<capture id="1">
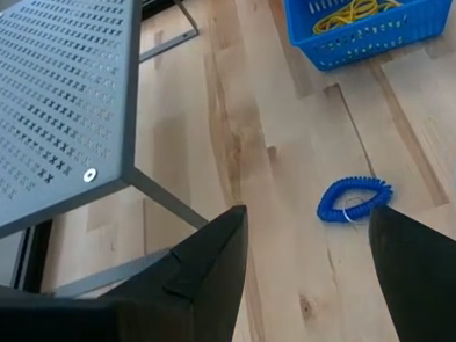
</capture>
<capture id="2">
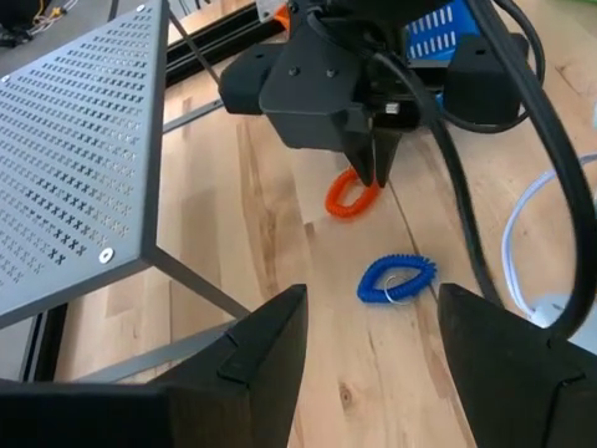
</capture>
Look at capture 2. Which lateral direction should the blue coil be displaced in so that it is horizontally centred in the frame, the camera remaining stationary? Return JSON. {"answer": "left"}
